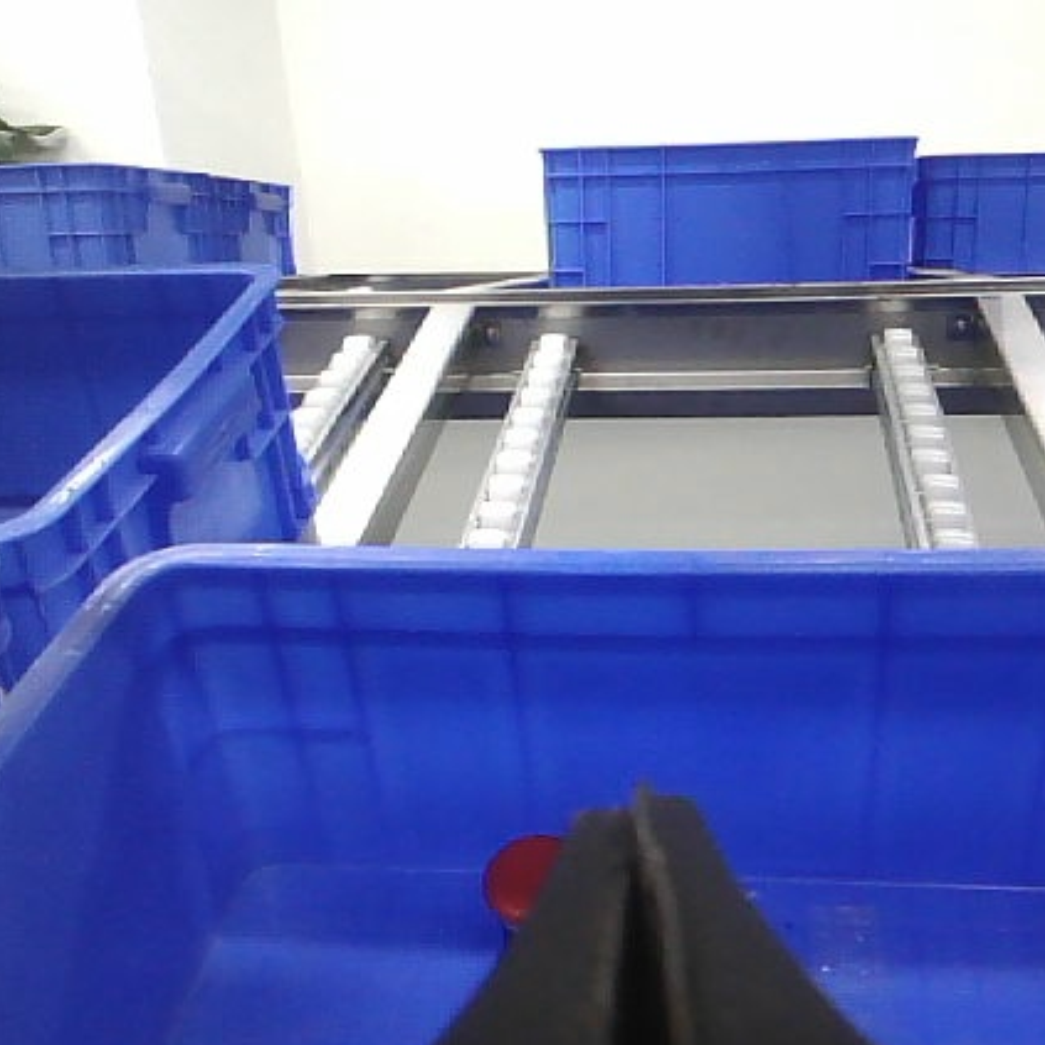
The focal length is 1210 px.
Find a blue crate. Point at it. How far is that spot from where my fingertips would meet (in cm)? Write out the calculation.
Where the fingertips would meet: pixel (633, 896), depth ≈ 11.7 cm
Blue crate: pixel (811, 208), depth ≈ 126.8 cm
Forward = object depth − fingertip depth = 126.8 − 11.7 = 115.1 cm
Right of the fingertips ≈ 19.2 cm
Down from the fingertips ≈ -40.7 cm
Total distance = √(forward² + right² + down²) = √(115.1² + 19.2² + (-40.7)²) = 123.6 cm
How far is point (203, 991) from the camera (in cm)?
47.0
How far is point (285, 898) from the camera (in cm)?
50.5
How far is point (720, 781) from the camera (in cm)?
47.3
